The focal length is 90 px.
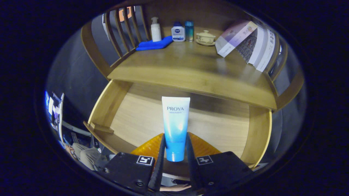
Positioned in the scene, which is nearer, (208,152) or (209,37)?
(208,152)

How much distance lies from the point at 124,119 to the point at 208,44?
465mm

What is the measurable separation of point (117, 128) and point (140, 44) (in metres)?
0.411

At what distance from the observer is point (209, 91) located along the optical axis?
16.3cm

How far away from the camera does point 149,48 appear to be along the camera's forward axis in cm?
29.7

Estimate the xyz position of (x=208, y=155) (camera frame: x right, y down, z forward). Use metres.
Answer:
(0.031, 0.062, 0.063)

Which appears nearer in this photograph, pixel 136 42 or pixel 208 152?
pixel 208 152

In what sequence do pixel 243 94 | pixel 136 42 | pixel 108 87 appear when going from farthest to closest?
pixel 136 42 → pixel 108 87 → pixel 243 94

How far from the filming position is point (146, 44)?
288mm

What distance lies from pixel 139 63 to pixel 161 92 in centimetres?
14.2

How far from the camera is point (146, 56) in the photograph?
10.78 inches

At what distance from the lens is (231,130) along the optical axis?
215 mm

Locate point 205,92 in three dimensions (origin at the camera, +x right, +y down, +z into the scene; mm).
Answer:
(55, -16, 164)

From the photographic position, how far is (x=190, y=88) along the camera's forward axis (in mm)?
171

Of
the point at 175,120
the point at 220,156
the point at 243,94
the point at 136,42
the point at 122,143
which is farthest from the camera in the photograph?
the point at 136,42

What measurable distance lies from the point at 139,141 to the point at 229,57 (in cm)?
44.5

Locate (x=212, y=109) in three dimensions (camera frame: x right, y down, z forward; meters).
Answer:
(0.112, 0.037, 0.259)

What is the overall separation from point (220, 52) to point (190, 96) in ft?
0.674

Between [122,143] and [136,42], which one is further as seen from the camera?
[136,42]

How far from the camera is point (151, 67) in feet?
0.732

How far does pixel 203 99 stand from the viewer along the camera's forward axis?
0.926ft

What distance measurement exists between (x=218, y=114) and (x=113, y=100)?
36.2 cm

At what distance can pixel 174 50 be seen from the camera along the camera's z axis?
0.277 m
